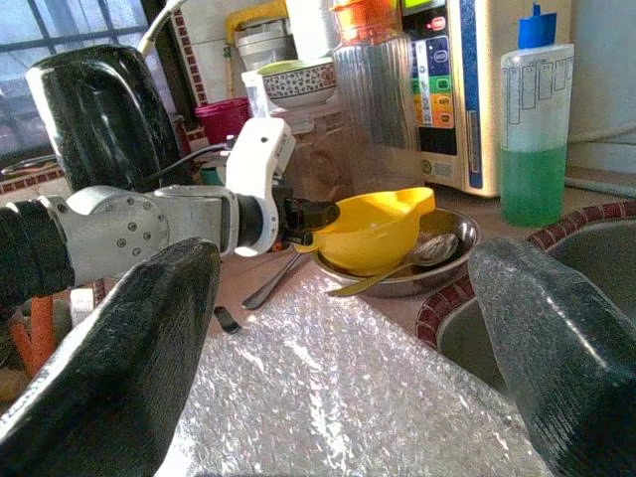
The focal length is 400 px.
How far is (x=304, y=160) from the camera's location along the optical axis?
20.52 inches

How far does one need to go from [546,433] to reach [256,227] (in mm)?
275

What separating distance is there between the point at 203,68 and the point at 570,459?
0.968 metres

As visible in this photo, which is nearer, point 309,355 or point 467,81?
point 309,355

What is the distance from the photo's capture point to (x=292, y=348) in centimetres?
29.2

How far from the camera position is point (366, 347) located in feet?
0.896

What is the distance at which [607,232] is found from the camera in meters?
0.412

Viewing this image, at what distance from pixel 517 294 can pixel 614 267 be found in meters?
0.438

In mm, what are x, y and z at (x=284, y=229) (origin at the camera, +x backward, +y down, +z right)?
(-352, -4, -28)

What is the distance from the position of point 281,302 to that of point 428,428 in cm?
17.5

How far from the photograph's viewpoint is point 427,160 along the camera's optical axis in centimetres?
51.2

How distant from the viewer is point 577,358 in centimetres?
6.1

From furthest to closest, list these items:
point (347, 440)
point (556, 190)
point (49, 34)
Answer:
1. point (49, 34)
2. point (556, 190)
3. point (347, 440)

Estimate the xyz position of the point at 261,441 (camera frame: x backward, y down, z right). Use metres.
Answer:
(-0.225, 0.118, -0.031)

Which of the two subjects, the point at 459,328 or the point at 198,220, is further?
the point at 459,328

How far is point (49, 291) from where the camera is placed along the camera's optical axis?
0.223 meters

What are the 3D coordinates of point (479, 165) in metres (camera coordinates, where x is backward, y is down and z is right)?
(-0.444, -0.075, 0.182)

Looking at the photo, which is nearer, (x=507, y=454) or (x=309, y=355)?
(x=507, y=454)

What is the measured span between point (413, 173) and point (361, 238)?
0.696 ft

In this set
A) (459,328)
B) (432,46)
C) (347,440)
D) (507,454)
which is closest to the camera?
(507,454)

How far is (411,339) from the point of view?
271mm

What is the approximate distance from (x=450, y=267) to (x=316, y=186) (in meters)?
0.250

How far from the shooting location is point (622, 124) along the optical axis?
0.465m
